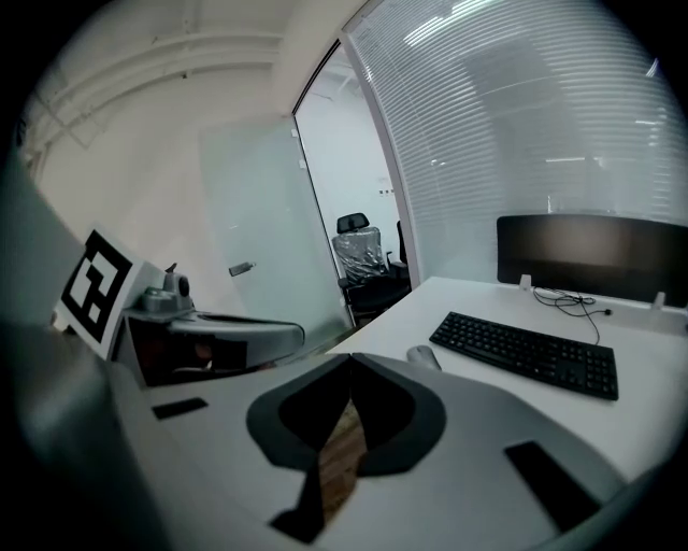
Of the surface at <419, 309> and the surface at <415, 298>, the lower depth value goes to the surface at <419, 309>.
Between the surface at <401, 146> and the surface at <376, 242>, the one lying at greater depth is the surface at <376, 242>.
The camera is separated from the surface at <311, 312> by 1547 mm.
